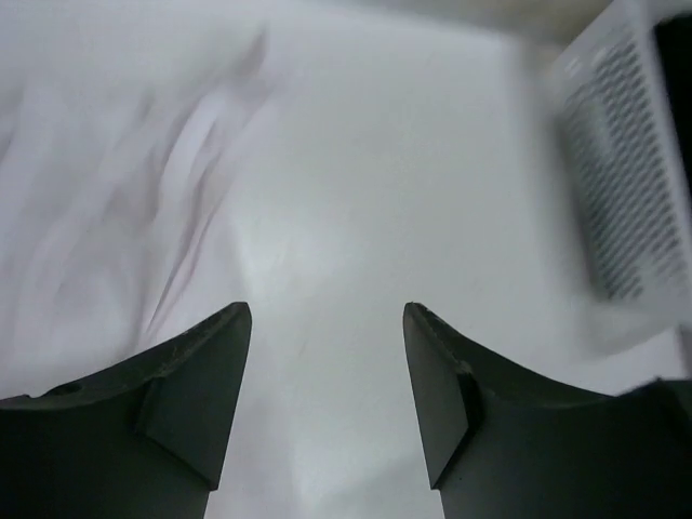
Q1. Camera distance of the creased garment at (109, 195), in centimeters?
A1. 23.2

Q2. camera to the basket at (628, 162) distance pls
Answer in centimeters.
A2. 39.5

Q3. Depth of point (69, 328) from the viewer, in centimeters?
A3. 21.7

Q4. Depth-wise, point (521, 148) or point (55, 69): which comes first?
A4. point (55, 69)

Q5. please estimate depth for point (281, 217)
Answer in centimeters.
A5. 28.0

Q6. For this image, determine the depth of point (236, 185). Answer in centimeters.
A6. 26.7

